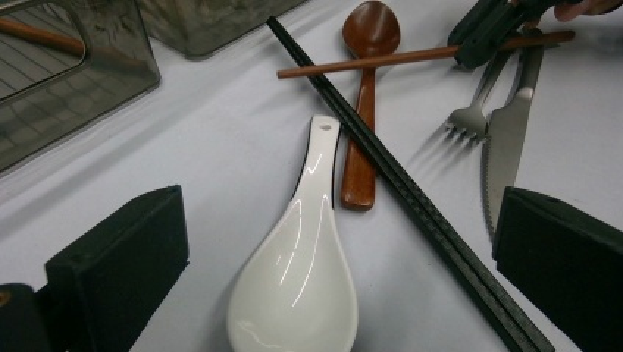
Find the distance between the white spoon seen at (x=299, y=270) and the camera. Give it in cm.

11.9 centimeters.

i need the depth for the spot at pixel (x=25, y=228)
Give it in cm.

13.3 centimeters.

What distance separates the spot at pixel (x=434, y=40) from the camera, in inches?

10.1 inches.

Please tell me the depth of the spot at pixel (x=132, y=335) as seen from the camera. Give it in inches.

2.6 inches.

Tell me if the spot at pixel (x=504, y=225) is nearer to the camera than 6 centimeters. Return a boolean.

False

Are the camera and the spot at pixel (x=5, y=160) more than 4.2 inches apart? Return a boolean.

True

